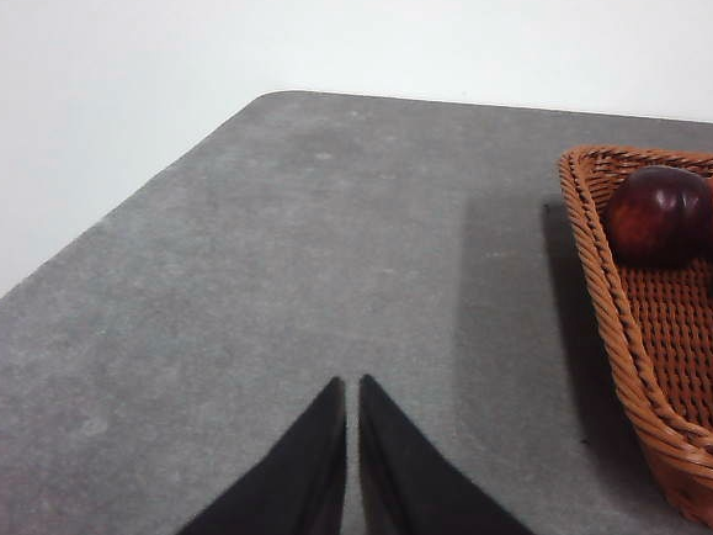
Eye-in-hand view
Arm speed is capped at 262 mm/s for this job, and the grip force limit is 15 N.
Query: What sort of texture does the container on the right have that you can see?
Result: A woven, wicker-like texture
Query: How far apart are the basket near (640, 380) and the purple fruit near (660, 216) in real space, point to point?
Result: Estimated: 6.4 in.
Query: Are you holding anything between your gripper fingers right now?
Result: No, there is nothing between my gripper fingers.
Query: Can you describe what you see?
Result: My dark gripper fingers are over a grey surface, with a brown woven basket holding dark red, round fruit-like items at the right edge and a white background behind.
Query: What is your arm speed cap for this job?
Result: 262 mm/s
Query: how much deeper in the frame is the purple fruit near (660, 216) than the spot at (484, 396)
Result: 2.2 in behind.
